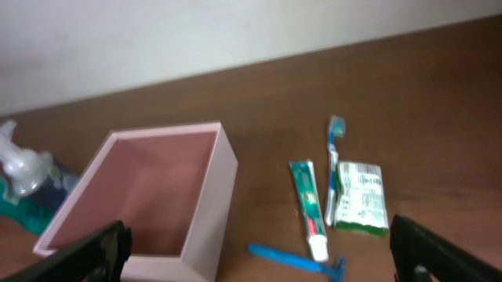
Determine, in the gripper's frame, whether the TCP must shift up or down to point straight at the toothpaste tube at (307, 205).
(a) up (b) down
b
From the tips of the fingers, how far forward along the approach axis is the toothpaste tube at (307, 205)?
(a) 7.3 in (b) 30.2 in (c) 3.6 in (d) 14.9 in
a
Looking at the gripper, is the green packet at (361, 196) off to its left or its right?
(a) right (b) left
a
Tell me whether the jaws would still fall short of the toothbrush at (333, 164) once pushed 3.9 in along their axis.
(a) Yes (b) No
a
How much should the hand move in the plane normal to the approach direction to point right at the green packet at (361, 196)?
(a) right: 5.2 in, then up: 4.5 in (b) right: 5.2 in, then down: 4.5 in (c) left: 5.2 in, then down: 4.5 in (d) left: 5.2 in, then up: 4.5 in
b
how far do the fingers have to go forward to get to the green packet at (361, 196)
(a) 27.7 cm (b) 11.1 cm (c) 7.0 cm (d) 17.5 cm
d
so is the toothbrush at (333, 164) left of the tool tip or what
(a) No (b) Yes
a
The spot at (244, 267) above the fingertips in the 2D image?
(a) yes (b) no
b
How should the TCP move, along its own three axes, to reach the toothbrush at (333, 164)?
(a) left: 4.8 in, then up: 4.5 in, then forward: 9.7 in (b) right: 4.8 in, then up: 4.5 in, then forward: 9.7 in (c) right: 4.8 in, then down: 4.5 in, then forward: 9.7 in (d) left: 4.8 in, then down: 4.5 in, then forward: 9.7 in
c
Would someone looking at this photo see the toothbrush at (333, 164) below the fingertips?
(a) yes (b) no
b
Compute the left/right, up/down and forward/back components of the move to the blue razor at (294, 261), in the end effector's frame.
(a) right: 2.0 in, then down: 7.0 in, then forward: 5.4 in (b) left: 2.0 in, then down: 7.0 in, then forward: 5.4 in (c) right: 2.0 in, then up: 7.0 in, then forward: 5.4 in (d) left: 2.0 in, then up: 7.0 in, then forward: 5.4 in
a
